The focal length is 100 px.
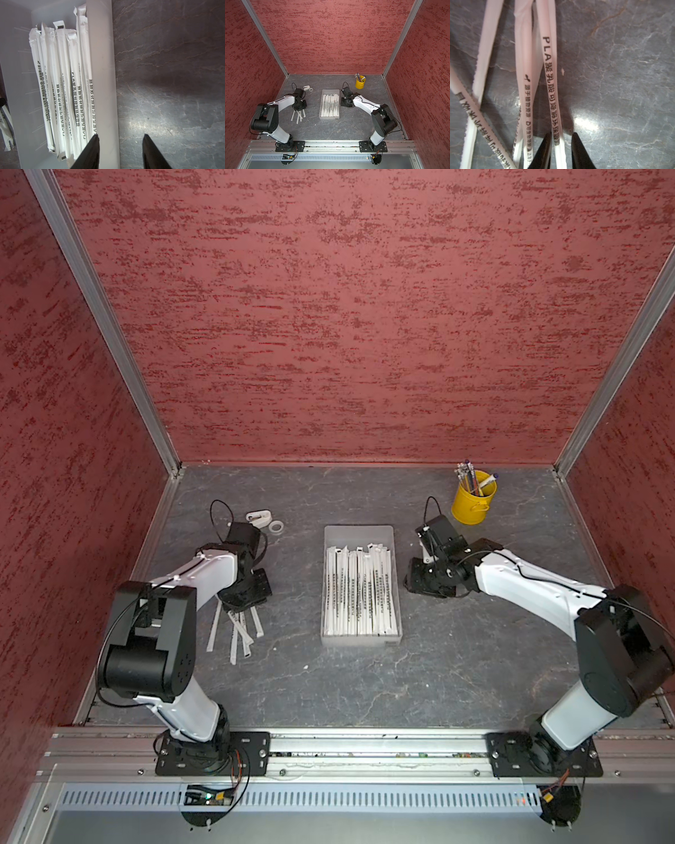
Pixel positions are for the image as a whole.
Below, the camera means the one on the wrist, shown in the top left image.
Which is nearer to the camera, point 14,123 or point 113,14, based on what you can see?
point 113,14

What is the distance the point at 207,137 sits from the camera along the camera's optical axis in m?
0.12

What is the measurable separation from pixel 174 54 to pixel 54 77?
205 millimetres

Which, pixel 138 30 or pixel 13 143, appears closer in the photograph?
pixel 138 30

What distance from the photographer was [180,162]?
0.14 m

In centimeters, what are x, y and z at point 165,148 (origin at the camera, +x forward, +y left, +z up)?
(14.4, -7.7, -8.6)

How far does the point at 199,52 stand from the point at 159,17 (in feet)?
0.20

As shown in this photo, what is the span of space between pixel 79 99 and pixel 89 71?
5.2cm

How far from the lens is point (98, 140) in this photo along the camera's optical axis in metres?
0.10

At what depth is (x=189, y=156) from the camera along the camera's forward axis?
0.431 feet

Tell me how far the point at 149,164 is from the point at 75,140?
0.17 meters

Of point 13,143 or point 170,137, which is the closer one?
point 170,137

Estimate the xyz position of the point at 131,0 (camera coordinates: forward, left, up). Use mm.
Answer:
(133, -25, 103)

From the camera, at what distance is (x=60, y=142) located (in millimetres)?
224

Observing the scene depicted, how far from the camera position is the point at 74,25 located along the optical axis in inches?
6.80

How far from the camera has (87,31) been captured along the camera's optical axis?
0.15 metres

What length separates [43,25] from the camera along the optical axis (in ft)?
0.60
